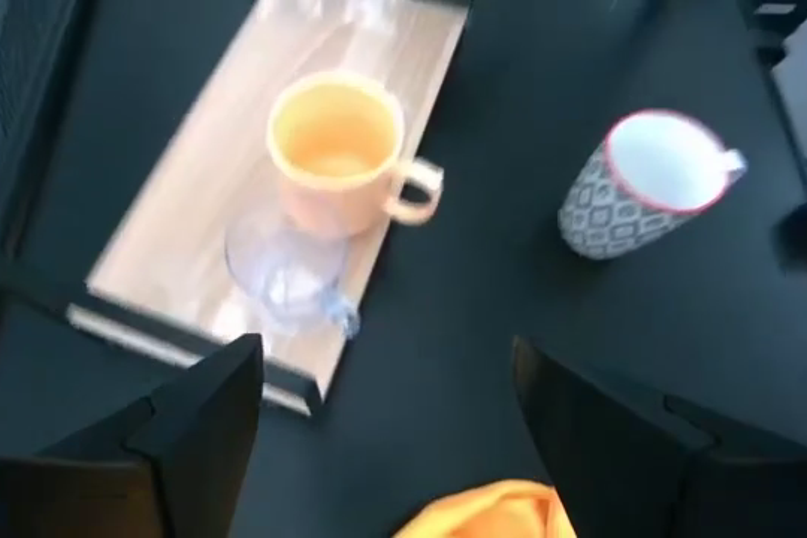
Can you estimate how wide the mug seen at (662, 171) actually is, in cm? The mug seen at (662, 171): about 7.7 centimetres.
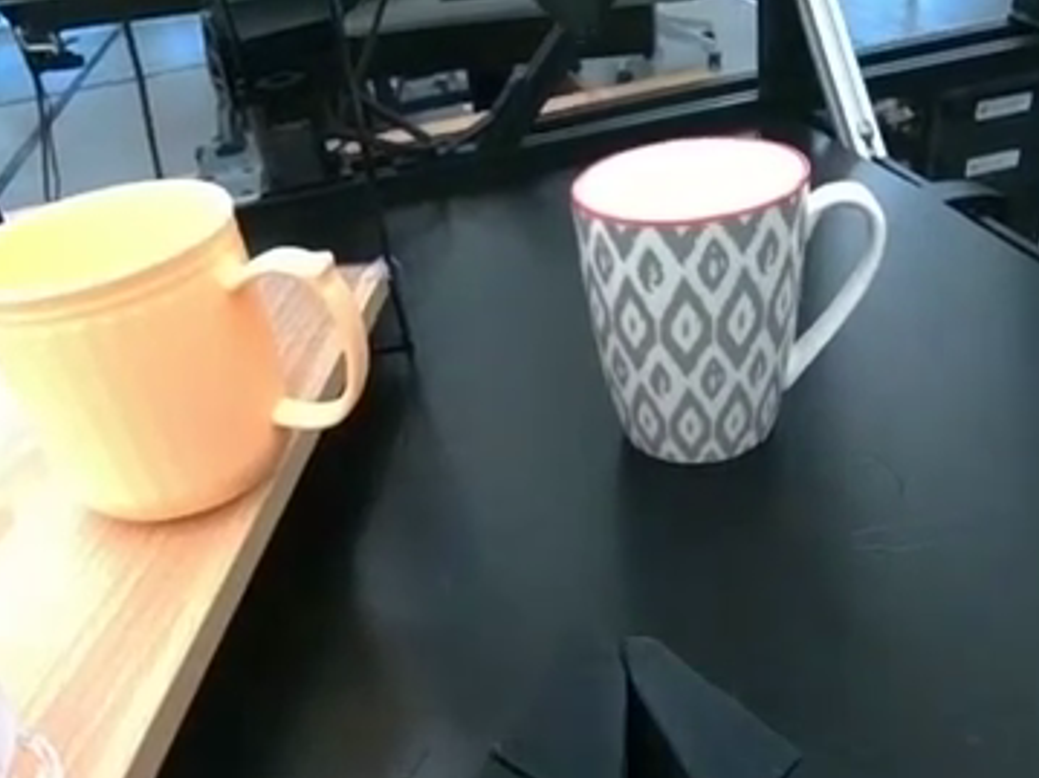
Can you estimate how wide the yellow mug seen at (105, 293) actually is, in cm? The yellow mug seen at (105, 293): about 9.7 centimetres.
